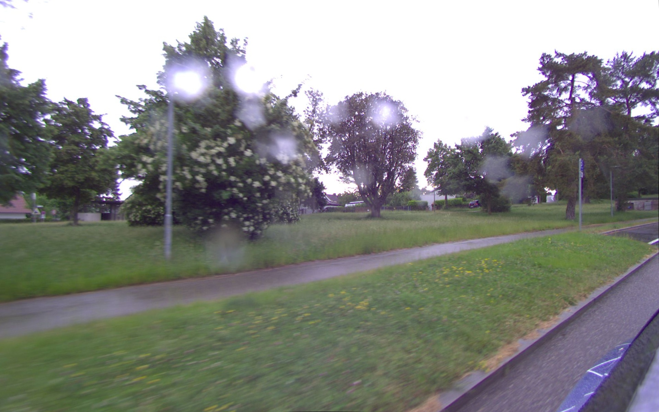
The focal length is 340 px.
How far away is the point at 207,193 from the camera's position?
31.6 ft

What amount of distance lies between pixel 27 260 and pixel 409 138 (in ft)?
93.6

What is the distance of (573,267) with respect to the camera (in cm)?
670

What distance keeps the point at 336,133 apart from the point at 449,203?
3507 cm

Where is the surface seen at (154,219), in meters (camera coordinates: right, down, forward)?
(-10.74, 1.04, 21.43)

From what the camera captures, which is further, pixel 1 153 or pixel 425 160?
pixel 425 160

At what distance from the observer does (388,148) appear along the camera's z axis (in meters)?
31.2

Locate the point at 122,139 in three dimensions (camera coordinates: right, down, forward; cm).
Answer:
(-714, -211, 1199)

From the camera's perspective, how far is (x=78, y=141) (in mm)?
25140

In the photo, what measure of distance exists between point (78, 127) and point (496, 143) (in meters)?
37.5

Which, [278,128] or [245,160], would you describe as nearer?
[245,160]

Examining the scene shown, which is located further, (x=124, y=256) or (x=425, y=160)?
(x=425, y=160)

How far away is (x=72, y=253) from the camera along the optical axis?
23.6 ft

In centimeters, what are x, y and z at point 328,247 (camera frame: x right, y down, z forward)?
(9, 117, 908)

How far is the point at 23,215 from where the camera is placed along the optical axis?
5810 centimetres

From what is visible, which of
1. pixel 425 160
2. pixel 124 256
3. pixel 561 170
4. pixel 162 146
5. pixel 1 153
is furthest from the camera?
pixel 425 160

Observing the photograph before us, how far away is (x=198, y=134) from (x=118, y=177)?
5.93 m

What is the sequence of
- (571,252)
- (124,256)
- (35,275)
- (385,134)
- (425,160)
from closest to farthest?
(35,275), (124,256), (571,252), (385,134), (425,160)

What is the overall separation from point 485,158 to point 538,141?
963cm

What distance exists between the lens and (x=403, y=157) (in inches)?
1142

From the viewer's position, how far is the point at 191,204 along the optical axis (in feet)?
32.7

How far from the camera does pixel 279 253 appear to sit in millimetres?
8020

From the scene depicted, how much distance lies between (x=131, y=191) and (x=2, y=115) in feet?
30.9
